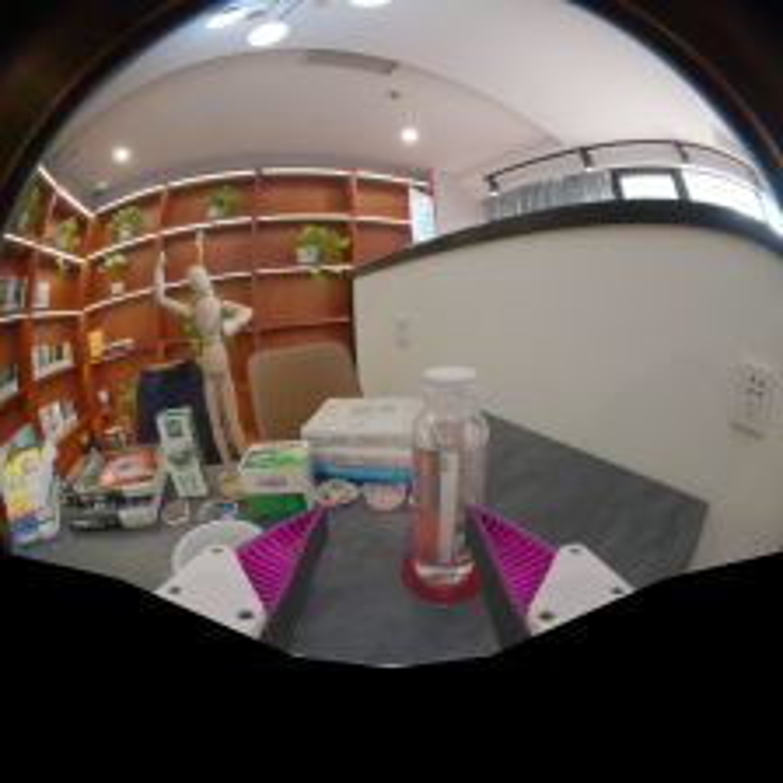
**What is the camera-frame offset (left/right, up/down, forward/back) of the small bottle near 449,435 relative to the wooden manikin near 218,386? (in inches) Use signs: + is left and down and forward.**
(-10.7, 1.4, -6.4)

**Is the small bottle less than 0.9 inches wide?**
no

